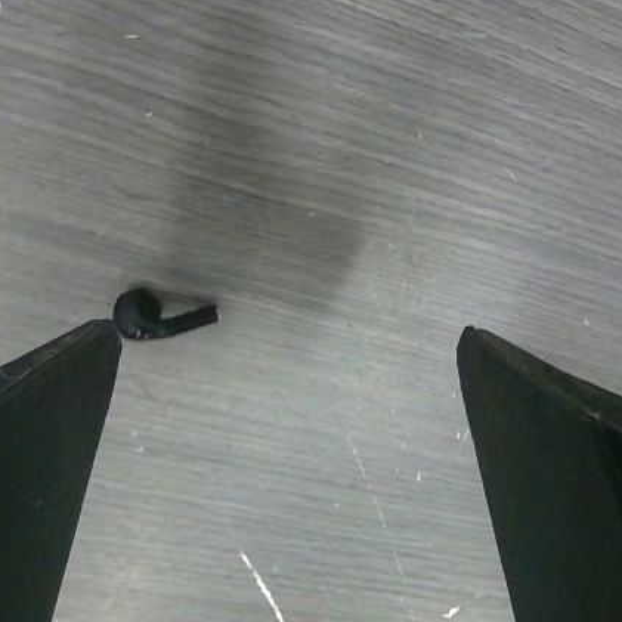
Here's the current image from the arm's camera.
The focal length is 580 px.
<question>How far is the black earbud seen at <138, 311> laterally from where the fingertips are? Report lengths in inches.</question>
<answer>1.8 in to the left.</answer>
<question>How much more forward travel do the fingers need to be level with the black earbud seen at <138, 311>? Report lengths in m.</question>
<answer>0.022 m.</answer>
